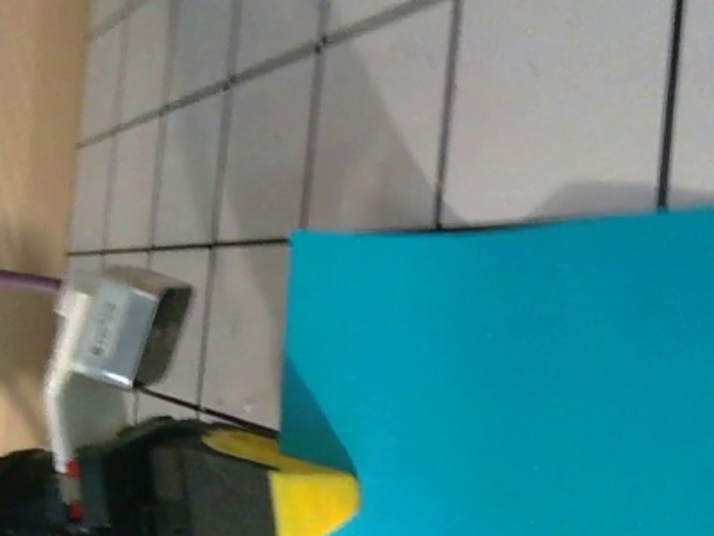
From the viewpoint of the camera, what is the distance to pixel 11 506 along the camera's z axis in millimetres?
263

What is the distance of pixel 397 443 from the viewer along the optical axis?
0.270 m

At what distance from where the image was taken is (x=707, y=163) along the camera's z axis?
0.646 feet

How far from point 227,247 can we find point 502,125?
214 millimetres

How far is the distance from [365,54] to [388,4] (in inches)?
0.96

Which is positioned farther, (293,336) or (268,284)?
(268,284)

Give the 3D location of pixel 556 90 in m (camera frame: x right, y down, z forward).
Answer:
(0.070, -0.062, 0.247)

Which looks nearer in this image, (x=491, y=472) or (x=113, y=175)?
(x=491, y=472)

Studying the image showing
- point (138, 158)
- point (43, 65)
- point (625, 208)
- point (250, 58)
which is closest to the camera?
point (625, 208)

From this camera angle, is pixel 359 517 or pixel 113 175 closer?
pixel 359 517

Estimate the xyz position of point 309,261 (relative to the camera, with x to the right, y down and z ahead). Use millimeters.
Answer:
(-18, -2, 291)

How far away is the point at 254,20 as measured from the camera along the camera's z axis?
0.439 metres

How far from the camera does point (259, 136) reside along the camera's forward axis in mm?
416

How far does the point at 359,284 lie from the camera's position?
285 millimetres

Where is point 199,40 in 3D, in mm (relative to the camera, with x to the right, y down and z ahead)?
(-104, -151, 501)

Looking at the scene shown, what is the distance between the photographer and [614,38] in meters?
0.230

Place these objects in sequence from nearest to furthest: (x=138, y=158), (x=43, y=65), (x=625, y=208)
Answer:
1. (x=625, y=208)
2. (x=138, y=158)
3. (x=43, y=65)

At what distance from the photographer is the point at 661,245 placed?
0.205 m

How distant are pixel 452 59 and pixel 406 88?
0.028 m

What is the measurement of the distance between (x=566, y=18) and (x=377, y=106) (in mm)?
104

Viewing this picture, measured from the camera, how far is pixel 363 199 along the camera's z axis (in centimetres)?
32.9

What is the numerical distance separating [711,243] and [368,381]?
0.138 m
